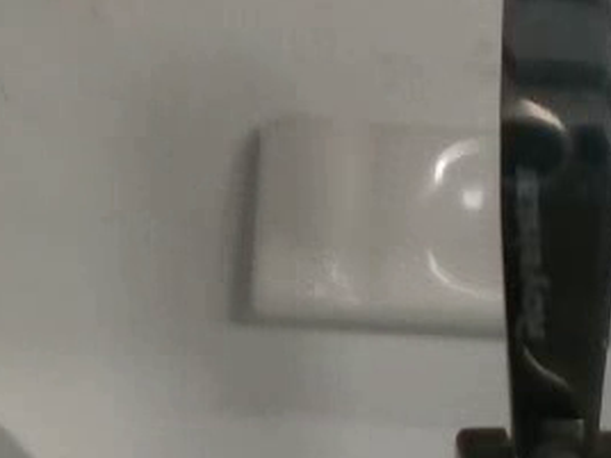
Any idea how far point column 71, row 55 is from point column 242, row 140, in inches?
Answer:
I'd say 1.7 inches.
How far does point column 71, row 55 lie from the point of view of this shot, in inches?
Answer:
12.3 inches from the camera.
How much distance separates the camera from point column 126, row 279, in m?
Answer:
0.310 metres, roughly.
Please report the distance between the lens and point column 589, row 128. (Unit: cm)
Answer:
Its depth is about 17.2 centimetres.
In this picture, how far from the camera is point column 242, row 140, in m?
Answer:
Depth: 0.313 metres.
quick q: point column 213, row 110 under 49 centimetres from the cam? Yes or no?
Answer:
yes
